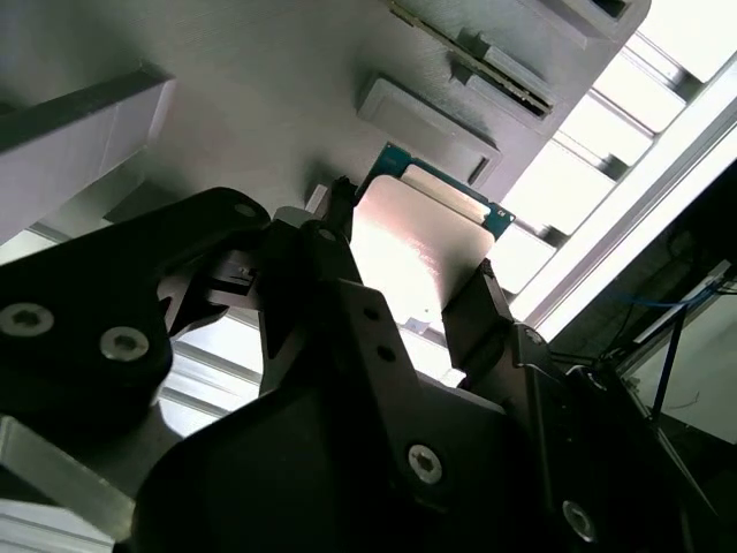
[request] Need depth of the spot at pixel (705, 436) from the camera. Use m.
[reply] The depth is 1.418 m.
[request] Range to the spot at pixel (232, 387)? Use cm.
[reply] Close to 27.5 cm.
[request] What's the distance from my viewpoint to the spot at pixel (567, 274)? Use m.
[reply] It's roughly 0.229 m from the lens.
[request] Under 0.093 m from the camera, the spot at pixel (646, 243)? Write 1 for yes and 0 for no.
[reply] 0
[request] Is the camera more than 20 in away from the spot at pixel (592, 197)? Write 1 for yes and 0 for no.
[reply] 0
